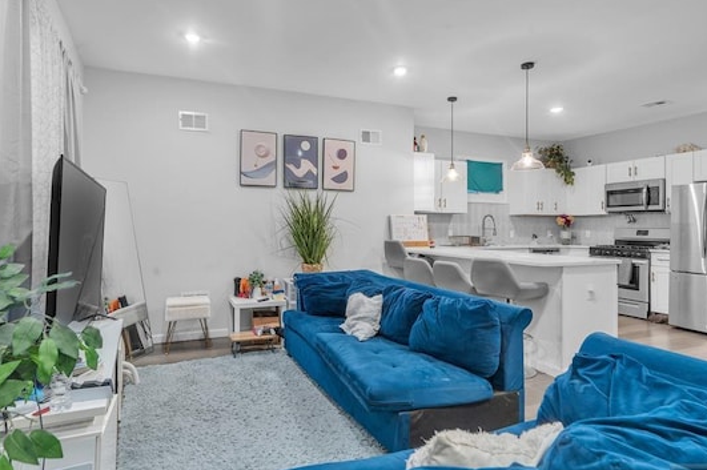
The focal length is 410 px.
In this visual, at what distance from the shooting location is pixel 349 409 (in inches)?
97.8

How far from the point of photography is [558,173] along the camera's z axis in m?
7.05

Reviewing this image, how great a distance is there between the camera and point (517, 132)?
22.3ft

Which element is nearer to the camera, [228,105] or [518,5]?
[518,5]

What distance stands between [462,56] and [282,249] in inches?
107

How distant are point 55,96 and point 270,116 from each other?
7.72 feet

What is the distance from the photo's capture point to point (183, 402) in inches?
108

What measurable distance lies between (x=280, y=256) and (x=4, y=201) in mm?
3124

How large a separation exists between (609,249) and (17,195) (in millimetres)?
6814

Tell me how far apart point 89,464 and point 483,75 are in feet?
14.3

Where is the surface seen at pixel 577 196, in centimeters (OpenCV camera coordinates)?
(365, -64, 695)

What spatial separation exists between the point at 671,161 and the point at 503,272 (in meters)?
3.99

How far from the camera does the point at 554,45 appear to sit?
3.60 meters

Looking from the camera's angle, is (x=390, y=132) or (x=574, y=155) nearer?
(x=390, y=132)

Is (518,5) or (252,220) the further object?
(252,220)

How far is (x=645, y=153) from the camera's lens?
6380 mm

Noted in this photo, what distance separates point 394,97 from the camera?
4938mm

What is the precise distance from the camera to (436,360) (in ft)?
7.82

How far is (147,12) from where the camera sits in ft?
9.43

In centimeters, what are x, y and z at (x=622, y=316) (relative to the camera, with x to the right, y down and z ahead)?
(366, 110, 588)

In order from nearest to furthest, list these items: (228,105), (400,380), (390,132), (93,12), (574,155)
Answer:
1. (400,380)
2. (93,12)
3. (228,105)
4. (390,132)
5. (574,155)

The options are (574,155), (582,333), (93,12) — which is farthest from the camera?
(574,155)

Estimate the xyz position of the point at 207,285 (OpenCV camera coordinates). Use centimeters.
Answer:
(-157, 54, 430)
